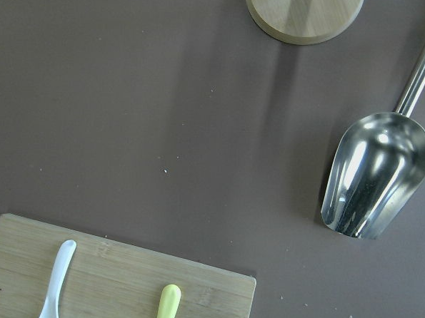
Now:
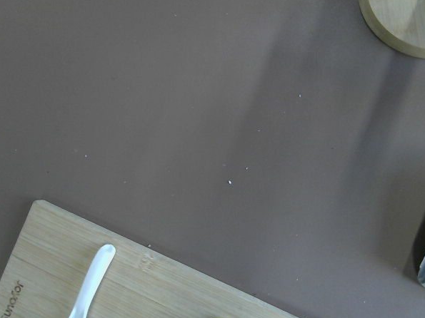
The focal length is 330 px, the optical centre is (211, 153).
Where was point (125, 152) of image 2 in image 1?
[74, 160]
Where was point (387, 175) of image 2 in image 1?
[290, 144]
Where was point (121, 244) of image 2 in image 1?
[80, 238]
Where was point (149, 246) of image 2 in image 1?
[106, 236]
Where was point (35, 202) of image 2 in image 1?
[1, 215]
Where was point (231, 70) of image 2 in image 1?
[153, 78]
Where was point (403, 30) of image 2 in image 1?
[284, 24]
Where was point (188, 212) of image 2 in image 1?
[134, 202]
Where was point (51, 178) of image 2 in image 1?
[13, 194]
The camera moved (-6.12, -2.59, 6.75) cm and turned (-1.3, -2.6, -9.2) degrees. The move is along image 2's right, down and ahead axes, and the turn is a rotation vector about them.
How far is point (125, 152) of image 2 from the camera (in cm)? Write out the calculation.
Same point in image 1: (74, 160)
Lens distortion: small
With the camera's turn undone = (74, 160) rotated by (1.3, 2.6, 9.2) degrees = (92, 132)
Disparity in x = 92 - 125 = -33 px
Pixels from centre = 92 - 211 = -119 px
Depth = (focal length × move right - pixels from centre × move ahead) / disparity = (330 × (-6.12) - (-119) × 6.75) / (-33) = (-2019.6 - (-803.25)) / (-33) = -1216.35 / (-33) = 36.9 cm
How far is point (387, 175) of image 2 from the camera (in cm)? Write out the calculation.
Same point in image 1: (290, 144)
Lens distortion: small
With the camera's turn undone = (290, 144) rotated by (1.3, 2.6, 9.2) degrees = (307, 151)
Disparity in x = 307 - 387 = -80 px
Pixels from centre = 307 - 211 = 96 px
Depth = (focal length × move right - pixels from centre × move ahead) / disparity = (330 × (-6.12) - 96 × 6.75) / (-80) = (-2019.6 - 648) / (-80) = -2667.6 / (-80) = 33.3 cm
